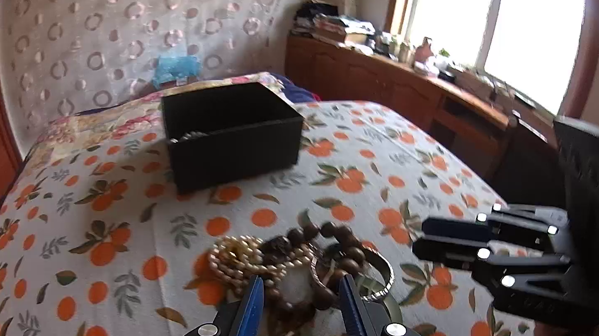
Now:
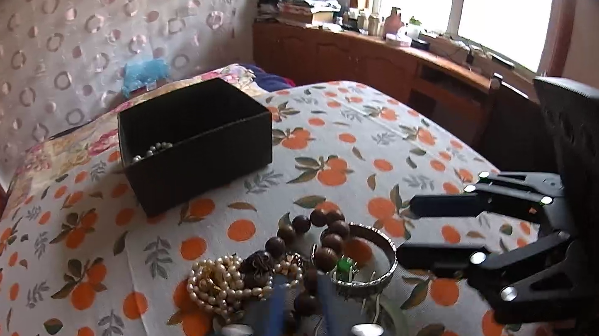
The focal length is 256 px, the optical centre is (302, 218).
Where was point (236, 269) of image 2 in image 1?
[258, 247]
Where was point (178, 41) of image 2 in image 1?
[213, 41]
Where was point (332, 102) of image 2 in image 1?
[357, 120]
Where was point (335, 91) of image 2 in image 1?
[360, 110]
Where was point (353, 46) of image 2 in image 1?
[382, 70]
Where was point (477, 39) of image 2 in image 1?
[502, 77]
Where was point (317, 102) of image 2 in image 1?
[343, 118]
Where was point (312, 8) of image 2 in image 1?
[347, 27]
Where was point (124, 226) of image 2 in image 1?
[154, 199]
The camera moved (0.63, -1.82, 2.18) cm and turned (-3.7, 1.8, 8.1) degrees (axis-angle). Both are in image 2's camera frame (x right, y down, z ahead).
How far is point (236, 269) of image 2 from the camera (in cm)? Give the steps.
In image 1: (258, 247)
Lens distortion: small
Without the rotation = (258, 247) rotated by (3.7, -1.8, -8.1) degrees = (253, 237)
Parallax in y = 237 - 269 = -32 px
Pixels from centre = 237 - 218 = 19 px
Depth = (focal length · move down - pixels from centre · move ahead) / parallax = (256 · (-1.82) - 19 · 2.18) / (-32) = (-465.92 - 41.42) / (-32) = -507.34 / (-32) = 15.9 cm
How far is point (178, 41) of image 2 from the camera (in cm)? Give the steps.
In image 1: (213, 41)
Lens distortion: too large to triangulate
Depth ≈ 141.8 cm
